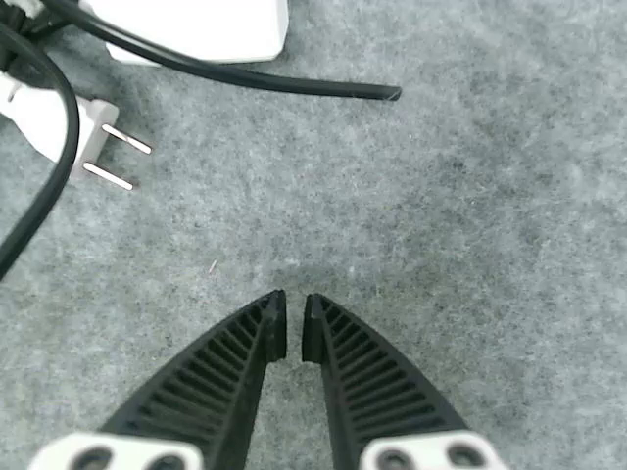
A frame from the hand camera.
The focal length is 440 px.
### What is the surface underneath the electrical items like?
They are lying on a mottled grey surface that looks like felt.

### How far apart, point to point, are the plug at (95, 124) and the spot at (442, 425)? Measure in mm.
Measured point to point, the plug at (95, 124) and the spot at (442, 425) are 124 mm apart.

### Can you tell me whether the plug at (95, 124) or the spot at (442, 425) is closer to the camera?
Comparing how far the plug at (95, 124) and the spot at (442, 425) are from the camera, the nearer is the spot at (442, 425).

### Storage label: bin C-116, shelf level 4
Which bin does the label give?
Bin C-116

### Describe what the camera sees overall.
A mottled grey, felt-like surface fills most of the view, with two black ribbed gripper fingers reaching in from the bottom. At the upper left are a white two-pin plug, black cable and part of a white object cut off by the top edge. The rest of the surface is mostly empty.

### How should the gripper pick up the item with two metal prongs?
Grip its white body, not the metal pins.

